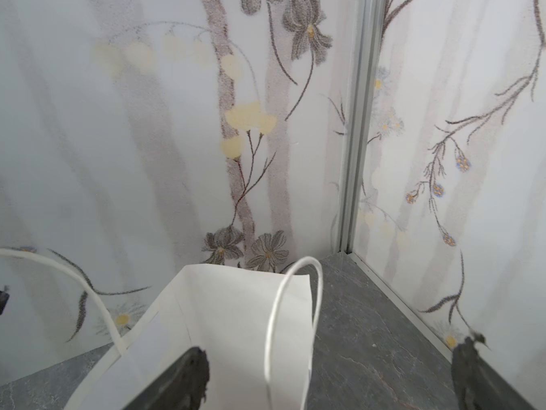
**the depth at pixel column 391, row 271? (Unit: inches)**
22.5 in.

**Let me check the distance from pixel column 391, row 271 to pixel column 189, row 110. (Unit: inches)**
19.3 in.

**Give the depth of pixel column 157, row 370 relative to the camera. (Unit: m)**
0.241 m.

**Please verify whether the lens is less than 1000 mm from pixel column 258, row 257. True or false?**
True.

